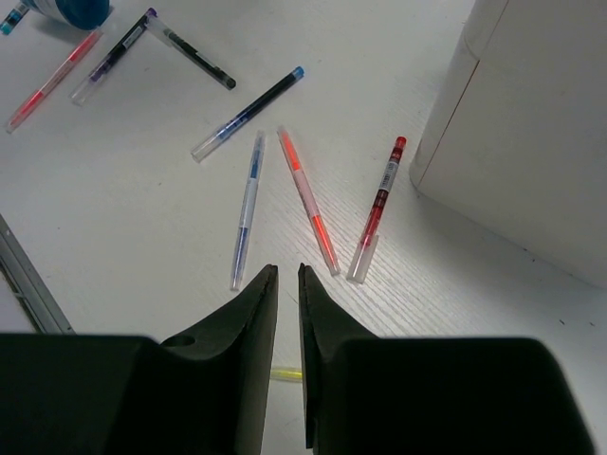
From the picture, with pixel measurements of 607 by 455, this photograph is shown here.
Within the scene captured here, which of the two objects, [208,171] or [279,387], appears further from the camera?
[208,171]

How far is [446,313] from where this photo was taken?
0.294 meters

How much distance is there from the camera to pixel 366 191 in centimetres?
33.5

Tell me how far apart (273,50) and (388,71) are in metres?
0.125

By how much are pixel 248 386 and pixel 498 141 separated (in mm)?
217

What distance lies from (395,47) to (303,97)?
0.113 meters

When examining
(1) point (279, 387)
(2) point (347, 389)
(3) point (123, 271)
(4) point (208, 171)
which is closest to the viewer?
(2) point (347, 389)

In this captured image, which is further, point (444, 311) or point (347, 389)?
point (444, 311)

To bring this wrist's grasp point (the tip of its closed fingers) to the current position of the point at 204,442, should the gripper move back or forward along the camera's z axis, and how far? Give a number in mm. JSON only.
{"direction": "back", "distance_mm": 93}

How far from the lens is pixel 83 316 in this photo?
0.316m

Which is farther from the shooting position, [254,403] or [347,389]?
[254,403]

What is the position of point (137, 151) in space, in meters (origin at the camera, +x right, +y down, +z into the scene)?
(-0.165, -0.082, 0.368)

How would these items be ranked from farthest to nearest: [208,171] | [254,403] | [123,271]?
[208,171]
[123,271]
[254,403]

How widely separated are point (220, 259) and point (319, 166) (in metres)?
0.124

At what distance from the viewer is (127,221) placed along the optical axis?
1.126 feet

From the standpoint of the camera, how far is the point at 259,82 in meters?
0.384

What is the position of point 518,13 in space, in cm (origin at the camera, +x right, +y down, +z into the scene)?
(9.4, -9.6, 16.0)

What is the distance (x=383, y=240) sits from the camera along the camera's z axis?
1.045 feet

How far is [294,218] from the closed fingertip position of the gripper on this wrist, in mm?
185

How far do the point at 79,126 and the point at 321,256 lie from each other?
11.40 inches

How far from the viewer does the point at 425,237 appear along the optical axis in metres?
0.317

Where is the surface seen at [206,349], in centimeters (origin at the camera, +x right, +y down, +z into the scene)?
(-1.8, 2.2, 6.9)

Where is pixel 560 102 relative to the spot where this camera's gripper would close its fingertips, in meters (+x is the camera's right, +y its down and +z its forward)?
(0.133, -0.081, 0.032)

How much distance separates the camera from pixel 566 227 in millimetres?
254

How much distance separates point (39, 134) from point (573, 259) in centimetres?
50.9

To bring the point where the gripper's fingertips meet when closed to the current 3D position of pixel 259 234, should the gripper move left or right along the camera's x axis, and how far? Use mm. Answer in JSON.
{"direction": "left", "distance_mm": 33}

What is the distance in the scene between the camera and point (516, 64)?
0.178m
